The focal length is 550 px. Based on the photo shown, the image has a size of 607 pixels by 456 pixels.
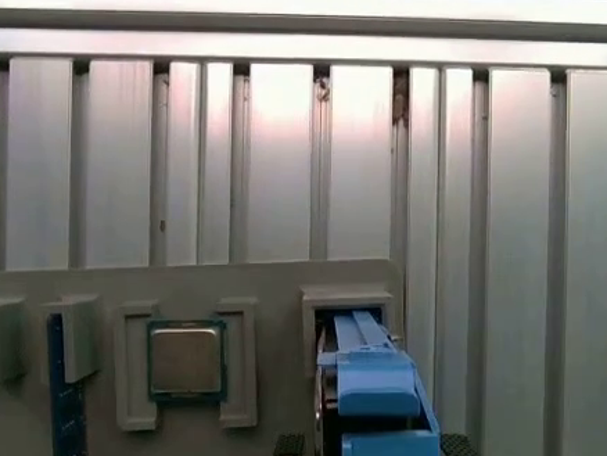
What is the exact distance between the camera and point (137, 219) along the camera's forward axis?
279mm

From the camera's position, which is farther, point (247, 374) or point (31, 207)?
point (31, 207)

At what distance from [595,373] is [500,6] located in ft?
0.63

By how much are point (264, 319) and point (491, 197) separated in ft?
0.42

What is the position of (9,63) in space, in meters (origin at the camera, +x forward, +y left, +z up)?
(0.288, 0.149, 0.083)

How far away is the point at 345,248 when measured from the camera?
274mm

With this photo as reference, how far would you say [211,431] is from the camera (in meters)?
0.26

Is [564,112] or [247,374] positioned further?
[564,112]

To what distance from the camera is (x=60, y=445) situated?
0.24m

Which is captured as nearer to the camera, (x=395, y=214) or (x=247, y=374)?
(x=247, y=374)

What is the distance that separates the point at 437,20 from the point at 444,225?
0.337ft

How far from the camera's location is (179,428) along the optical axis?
26.5 centimetres

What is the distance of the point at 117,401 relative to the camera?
25.7cm

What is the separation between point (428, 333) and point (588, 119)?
136mm

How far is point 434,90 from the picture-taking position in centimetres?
27.6

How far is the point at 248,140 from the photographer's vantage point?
0.28 meters

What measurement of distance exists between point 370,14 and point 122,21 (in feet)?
0.41

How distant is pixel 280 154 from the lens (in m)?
0.28

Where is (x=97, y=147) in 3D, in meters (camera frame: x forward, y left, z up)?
(0.281, 0.102, 0.040)

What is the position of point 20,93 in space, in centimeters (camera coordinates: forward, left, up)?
(28.3, 14.1, 6.7)

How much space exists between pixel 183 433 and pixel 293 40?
0.20m
